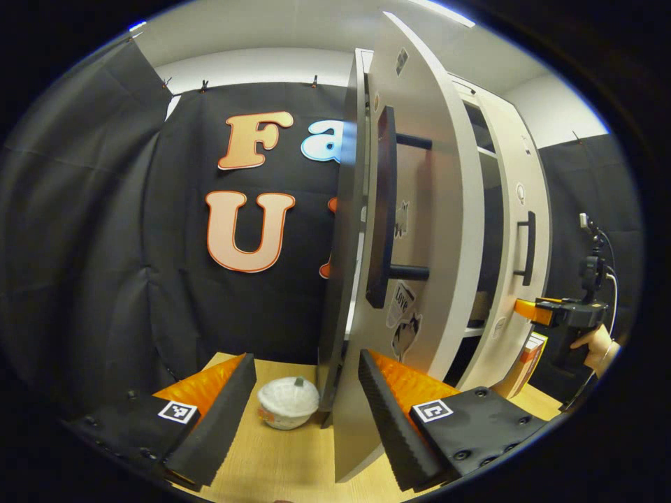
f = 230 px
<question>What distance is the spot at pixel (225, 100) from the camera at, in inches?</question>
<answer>Around 26.5in.</answer>
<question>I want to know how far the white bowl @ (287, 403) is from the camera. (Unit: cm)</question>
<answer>Close to 35.0cm.</answer>
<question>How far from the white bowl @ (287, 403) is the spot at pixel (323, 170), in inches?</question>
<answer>Best guess: 30.1in.</answer>
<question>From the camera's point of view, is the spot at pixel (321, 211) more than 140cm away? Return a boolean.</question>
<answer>False</answer>
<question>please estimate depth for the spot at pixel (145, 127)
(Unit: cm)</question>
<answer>It's about 47.9cm away.</answer>
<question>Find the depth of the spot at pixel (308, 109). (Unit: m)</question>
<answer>The depth is 0.723m.</answer>
